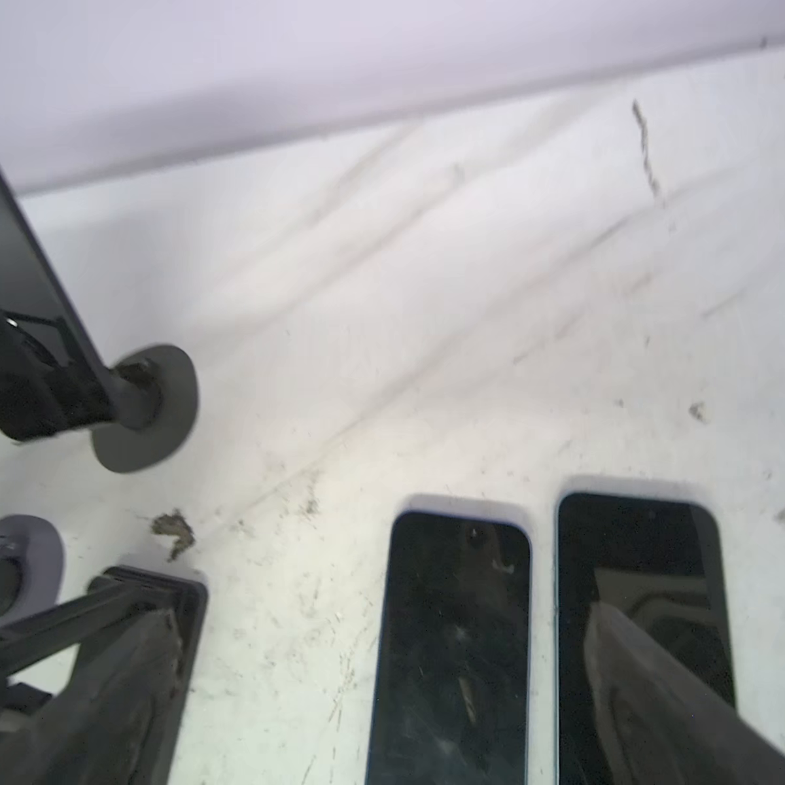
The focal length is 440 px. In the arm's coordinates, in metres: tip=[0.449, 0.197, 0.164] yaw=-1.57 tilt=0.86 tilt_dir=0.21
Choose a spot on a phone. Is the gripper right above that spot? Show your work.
Phone: pixel (453, 652)
Going straight down, the gripper lands at: (435, 590)
Gap right in the image ≈ 0.007 m
Gap up in the image ≈ -0.025 m
Image right, in the arm's axes = (cos(yaw), sin(yaw)) = (cos(-1.57), sin(-1.57)) = (0.001, -1.000)
Image up, in the arm's axes = (-sin(yaw), cos(yaw)) = (1.000, 0.001)
Move = gap right × image right + gap up × image up = 0.007 × (0.001, -1.000) + (-0.025) × (1.000, 0.001) = (-0.025, -0.007) m
New position = tip + move = (0.449, 0.197) + (-0.025, -0.007) = (0.424, 0.190) m
Distance to move = √((-0.025)² + (-0.007)²) = 0.026 m
Lined up (within 0.02 m)? 0.026 ≥ 0.02, so no
